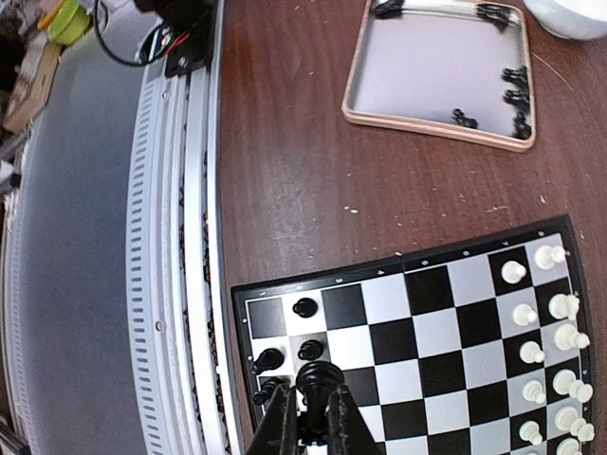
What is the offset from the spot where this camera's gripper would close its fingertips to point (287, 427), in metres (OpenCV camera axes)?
(-0.007, -0.005, -0.025)

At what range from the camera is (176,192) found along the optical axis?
1.051ft

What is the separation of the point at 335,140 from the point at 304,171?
0.038 m

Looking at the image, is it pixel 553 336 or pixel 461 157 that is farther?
pixel 461 157

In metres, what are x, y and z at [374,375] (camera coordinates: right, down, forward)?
(0.048, 0.110, 0.215)

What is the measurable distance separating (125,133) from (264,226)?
253 mm

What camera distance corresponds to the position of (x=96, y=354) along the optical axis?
31.6 cm

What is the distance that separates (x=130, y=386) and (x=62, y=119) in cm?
47.8

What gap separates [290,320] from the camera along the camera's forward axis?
0.242m

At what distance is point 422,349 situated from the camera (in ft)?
0.686

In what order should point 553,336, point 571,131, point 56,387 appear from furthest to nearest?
point 56,387, point 571,131, point 553,336

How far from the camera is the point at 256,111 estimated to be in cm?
31.2

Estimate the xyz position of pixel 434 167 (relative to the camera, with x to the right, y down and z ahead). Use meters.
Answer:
(0.104, -0.048, 0.248)

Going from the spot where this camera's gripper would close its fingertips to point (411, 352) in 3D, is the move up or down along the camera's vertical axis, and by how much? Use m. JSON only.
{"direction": "down", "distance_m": 0.036}

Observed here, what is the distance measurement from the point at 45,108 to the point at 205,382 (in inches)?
25.41

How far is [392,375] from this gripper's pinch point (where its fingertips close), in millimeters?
144

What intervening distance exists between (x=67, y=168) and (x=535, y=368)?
622 millimetres

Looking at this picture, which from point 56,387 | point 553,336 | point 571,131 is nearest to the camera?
point 553,336

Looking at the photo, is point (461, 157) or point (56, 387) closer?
point (461, 157)

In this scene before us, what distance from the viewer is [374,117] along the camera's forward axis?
25.6 cm

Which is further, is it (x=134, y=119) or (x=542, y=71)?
(x=134, y=119)

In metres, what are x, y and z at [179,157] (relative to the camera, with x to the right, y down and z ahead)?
(-0.141, -0.074, 0.330)

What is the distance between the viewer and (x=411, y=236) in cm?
24.4

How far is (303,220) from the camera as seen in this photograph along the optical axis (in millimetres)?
273

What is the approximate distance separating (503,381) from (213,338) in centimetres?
24.9

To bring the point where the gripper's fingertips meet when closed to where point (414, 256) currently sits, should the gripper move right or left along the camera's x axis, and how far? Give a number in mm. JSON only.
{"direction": "right", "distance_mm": 76}

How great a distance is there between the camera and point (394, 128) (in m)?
0.260
